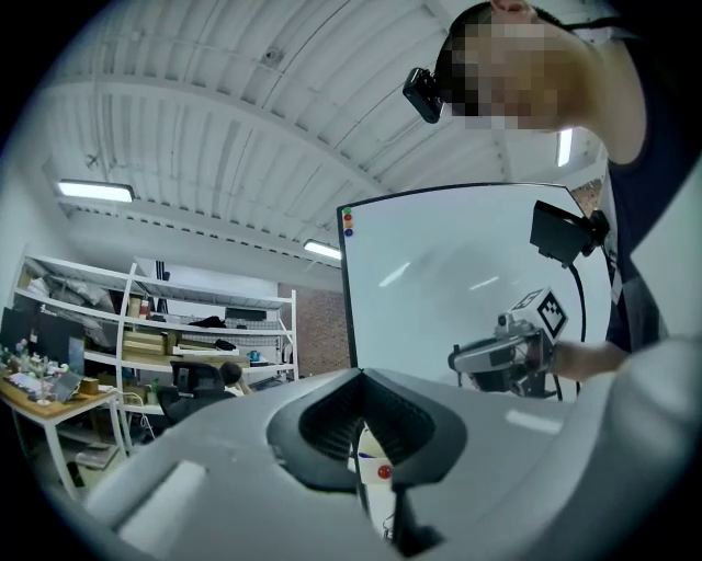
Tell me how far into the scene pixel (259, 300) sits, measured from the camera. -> roughly 75.8 inches
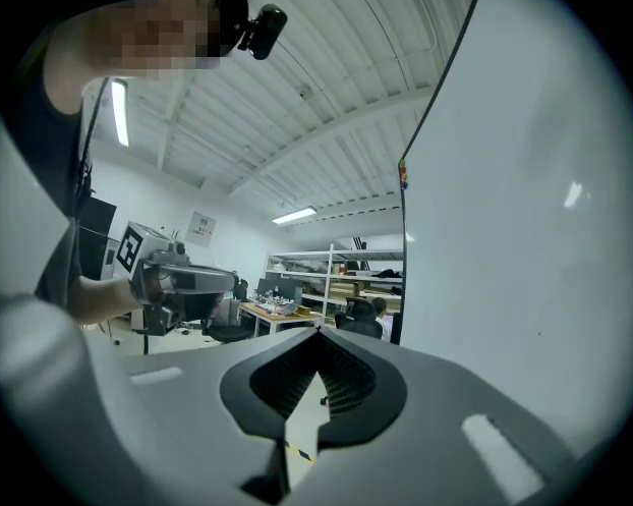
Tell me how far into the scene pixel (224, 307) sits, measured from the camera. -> roughly 70.6 inches
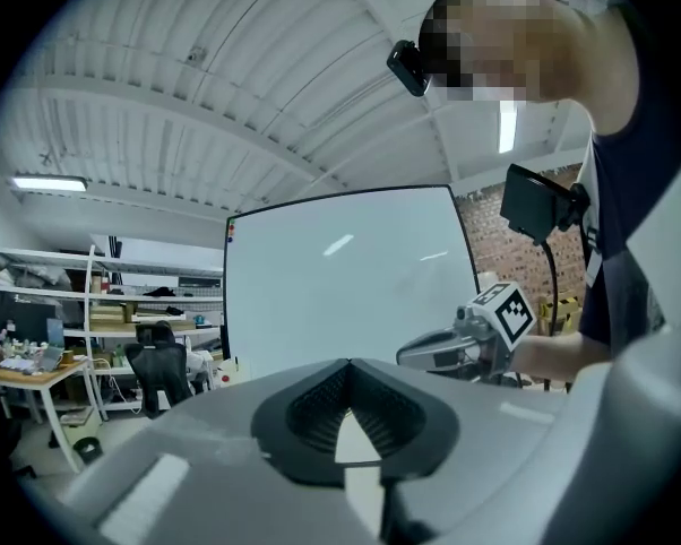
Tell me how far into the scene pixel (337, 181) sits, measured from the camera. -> roughly 88.6 inches
